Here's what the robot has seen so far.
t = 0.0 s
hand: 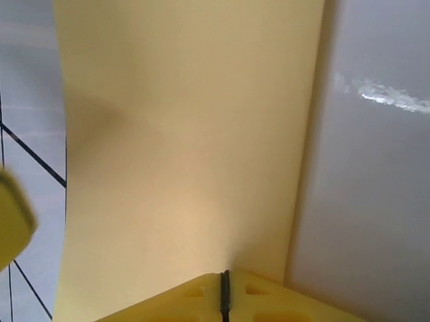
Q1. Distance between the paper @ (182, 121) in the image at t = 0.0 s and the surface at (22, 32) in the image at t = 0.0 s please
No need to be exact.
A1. approximately 132 mm

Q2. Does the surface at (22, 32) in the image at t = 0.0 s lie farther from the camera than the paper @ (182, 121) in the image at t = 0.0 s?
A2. yes

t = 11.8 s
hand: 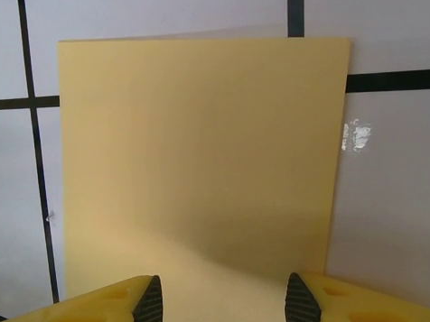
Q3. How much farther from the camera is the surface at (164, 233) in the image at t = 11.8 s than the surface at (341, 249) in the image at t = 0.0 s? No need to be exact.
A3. 36 mm

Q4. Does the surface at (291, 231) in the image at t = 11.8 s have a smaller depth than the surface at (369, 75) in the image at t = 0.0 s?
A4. no

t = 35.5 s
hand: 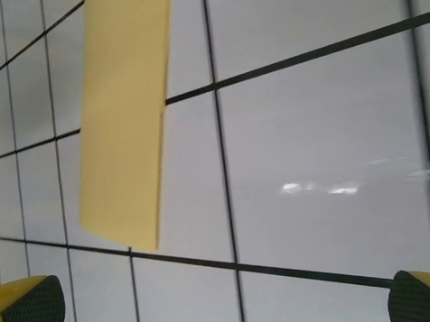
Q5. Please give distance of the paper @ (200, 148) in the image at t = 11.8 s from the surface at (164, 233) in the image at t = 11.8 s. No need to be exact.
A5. approximately 31 mm

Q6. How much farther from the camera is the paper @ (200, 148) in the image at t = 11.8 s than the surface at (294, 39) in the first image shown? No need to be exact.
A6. 25 mm

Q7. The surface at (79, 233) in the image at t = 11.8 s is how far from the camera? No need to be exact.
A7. approximately 131 mm

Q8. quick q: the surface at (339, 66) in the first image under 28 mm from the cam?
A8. no

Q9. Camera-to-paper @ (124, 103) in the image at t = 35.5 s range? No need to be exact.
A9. approximately 256 mm

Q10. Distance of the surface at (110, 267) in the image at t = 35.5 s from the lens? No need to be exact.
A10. approximately 282 mm

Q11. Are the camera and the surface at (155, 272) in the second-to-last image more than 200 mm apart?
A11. no

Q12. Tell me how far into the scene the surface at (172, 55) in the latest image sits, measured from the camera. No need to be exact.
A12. approximately 220 mm

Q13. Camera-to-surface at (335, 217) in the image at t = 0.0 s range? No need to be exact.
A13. approximately 75 mm

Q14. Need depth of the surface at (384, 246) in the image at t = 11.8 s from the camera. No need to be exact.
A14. approximately 81 mm

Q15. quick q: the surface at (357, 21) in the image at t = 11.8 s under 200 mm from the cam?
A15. yes

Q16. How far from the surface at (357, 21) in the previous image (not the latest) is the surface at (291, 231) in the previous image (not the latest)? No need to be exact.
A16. approximately 52 mm

